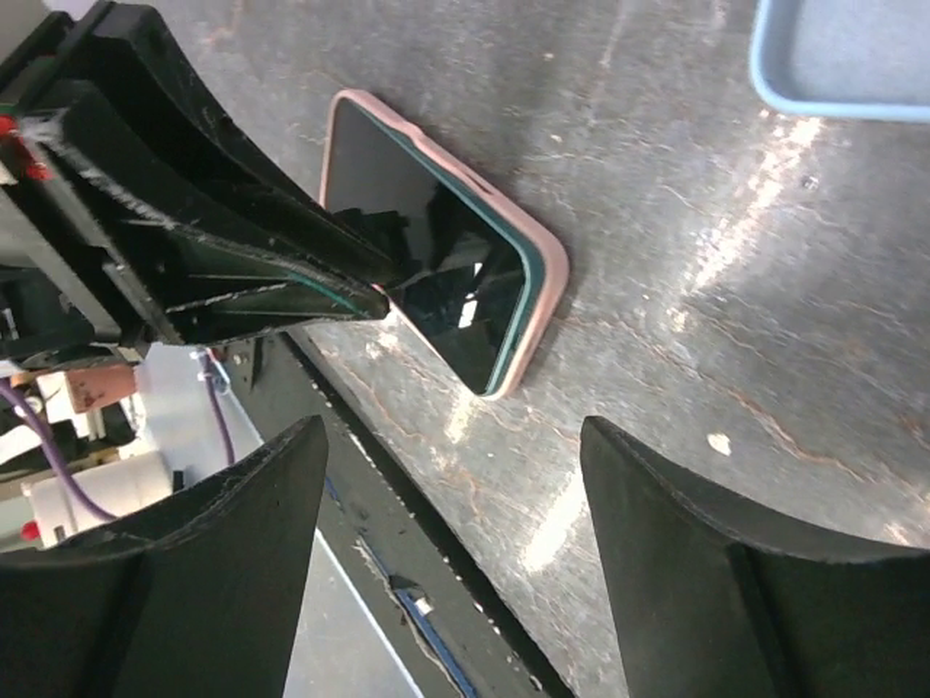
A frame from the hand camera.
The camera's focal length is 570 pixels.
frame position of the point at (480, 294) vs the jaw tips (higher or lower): higher
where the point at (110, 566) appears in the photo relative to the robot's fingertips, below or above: below
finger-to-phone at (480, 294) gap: 0.08 meters
